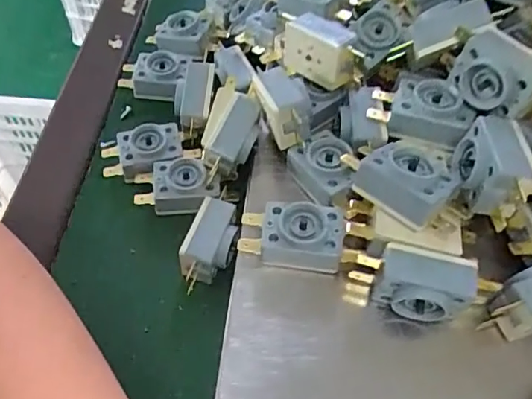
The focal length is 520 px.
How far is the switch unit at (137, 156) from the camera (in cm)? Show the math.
Edge pixels: (104, 174), (181, 133)
Real size: about 5.2 cm
Apparent size = sqrt((181 - 104)^2 + (174 - 133)^2) = 87 px
Depth = focal length * real size / apparent size = 520 * 5.2 / 87 = 31.1 cm
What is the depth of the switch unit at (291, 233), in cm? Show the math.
Edge pixels: (242, 221), (345, 235)
Real size: about 4.9 cm
Apparent size = sqrt((345 - 242)^2 + (235 - 221)^2) = 104 px
Depth = focal length * real size / apparent size = 520 * 4.9 / 104 = 24.5 cm
